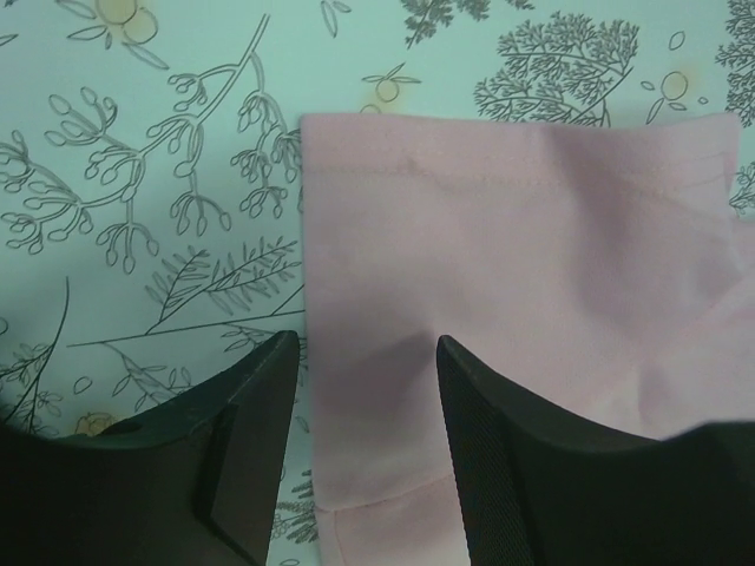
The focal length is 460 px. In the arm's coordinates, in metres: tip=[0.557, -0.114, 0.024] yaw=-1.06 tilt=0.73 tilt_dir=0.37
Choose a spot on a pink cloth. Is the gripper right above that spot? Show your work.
Pink cloth: pixel (572, 250)
Going straight down, the gripper lands at: (362, 338)
Offset right in the image ~ 0.073 m
Offset up in the image ~ 0.029 m
Image right, in the arm's axes = (cos(yaw), sin(yaw)) = (cos(-1.06), sin(-1.06)) = (0.489, -0.872)
Image up, in the arm's axes = (-sin(yaw), cos(yaw)) = (0.872, 0.489)
Move = offset right * image right + offset up * image up = 0.073 * (0.489, -0.872) + 0.029 * (0.872, 0.489) = (0.061, -0.049) m
Target = tip + move = (0.557, -0.114) + (0.061, -0.049) = (0.618, -0.163) m
Length of the move = sqrt(0.061**2 + (-0.049)**2) = 0.078 m
Lined up (within 0.02 m)? 0.078 >= 0.02, so no
